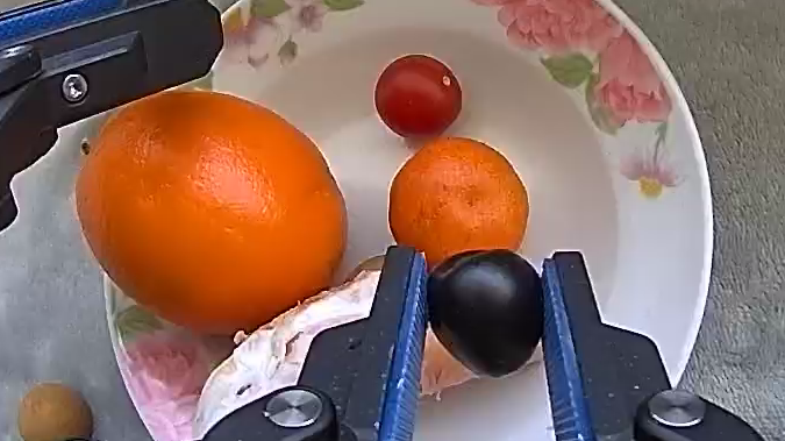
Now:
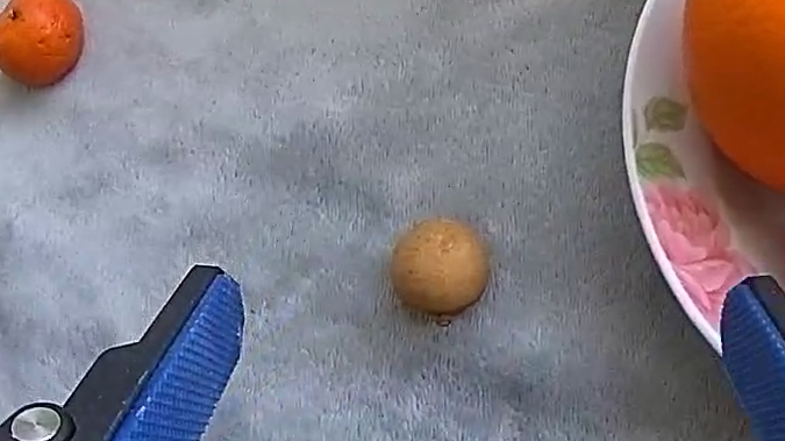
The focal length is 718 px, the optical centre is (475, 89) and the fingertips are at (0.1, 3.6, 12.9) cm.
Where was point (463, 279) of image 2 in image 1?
[50, 431]
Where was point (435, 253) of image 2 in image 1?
[28, 415]
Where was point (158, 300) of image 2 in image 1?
out of view
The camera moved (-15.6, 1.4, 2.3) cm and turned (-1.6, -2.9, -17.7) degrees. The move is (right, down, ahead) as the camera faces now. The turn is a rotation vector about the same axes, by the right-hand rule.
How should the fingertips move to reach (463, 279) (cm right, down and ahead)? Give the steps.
Match in image 1: (50, 431)
Lens distortion: too large to triangulate
Depth ~ 17.5 cm
Right of the camera = (x - centre x) * depth / focal length = (463 - 475) * 17.5 / 718 = -0.3 cm
Down from the camera = (y - centre y) * depth / focal length = (279 - 89) * 17.5 / 718 = 4.6 cm
Offset = (right, down, depth) - fingertips = (-0.3, 4.6, 17.5) - (0.1, 3.6, 12.9) = (-0.4, 1.0, 4.6) cm
Between the fingers? no
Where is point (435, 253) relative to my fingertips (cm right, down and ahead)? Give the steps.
Match in image 1: (28, 415)
Lens distortion: too large to triangulate
Depth ~ 17.6 cm
Right of the camera = (x - centre x) * depth / focal length = (435 - 475) * 17.6 / 718 = -1.0 cm
Down from the camera = (y - centre y) * depth / focal length = (253 - 89) * 17.6 / 718 = 4.0 cm
Offset = (right, down, depth) - fingertips = (-1.0, 4.0, 17.6) - (0.1, 3.6, 12.9) = (-1.1, 0.4, 4.7) cm
Between the fingers? no
